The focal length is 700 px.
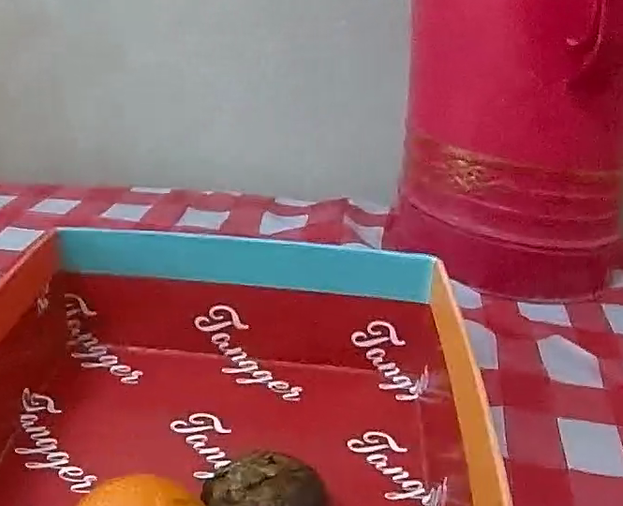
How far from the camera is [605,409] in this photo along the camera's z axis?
0.976 ft

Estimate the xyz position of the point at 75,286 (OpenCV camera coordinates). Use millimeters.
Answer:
(-103, 14, 295)

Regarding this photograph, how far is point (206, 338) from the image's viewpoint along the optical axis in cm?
30.2

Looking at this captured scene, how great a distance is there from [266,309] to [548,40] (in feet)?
0.655

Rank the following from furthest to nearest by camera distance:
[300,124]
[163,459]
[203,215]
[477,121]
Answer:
1. [300,124]
2. [203,215]
3. [477,121]
4. [163,459]

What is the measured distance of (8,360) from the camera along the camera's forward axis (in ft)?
0.788

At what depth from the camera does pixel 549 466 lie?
259 millimetres

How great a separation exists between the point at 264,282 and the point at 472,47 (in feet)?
0.573

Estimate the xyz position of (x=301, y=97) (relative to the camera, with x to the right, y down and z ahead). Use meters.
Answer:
(-0.004, -0.115, 0.517)

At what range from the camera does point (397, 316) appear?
29.5cm

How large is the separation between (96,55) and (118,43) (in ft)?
0.072

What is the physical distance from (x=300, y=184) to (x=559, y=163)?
22.8 cm

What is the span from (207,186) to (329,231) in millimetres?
152

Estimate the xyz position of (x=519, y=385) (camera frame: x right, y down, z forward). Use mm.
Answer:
(97, 57, 309)

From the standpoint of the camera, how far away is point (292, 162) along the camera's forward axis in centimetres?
53.5

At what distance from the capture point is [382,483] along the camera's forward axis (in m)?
0.241

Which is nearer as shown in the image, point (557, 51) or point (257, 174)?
point (557, 51)

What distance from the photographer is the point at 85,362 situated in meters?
0.291

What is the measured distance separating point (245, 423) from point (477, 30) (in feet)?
0.764

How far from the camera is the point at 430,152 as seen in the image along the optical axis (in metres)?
0.398

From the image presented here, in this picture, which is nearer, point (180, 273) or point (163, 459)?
point (163, 459)

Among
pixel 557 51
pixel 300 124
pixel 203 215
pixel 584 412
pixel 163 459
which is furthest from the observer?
pixel 300 124

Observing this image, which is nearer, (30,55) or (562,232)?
(562,232)
